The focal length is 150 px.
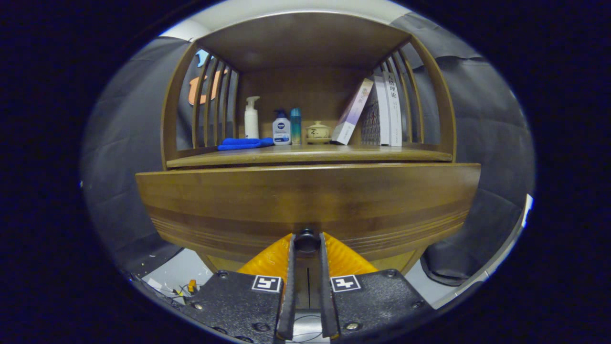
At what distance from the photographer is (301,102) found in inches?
19.67

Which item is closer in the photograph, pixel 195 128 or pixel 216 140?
pixel 195 128

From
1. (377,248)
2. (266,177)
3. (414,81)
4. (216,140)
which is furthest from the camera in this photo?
(216,140)

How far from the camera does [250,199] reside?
14.9cm

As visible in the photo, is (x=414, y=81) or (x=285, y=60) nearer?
(x=414, y=81)

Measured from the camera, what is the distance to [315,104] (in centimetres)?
50.2

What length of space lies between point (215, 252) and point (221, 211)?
96 millimetres

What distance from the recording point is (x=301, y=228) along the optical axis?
158 millimetres

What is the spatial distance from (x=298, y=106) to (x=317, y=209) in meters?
0.48

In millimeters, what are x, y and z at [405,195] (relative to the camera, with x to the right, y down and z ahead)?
(108, 28, 149)

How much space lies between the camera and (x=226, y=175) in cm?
14.1

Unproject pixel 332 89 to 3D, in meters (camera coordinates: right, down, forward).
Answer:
(0.084, -0.358, 0.483)

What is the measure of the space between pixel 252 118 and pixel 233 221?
405mm

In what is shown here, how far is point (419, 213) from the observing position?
156 millimetres

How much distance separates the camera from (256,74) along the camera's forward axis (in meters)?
0.46

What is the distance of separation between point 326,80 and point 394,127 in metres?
0.33

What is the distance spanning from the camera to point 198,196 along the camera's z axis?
14.8 centimetres

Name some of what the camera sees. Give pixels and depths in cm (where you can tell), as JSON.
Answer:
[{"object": "dark knob", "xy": [307, 240], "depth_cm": 13.4}, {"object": "countertop", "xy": [310, 154]}]
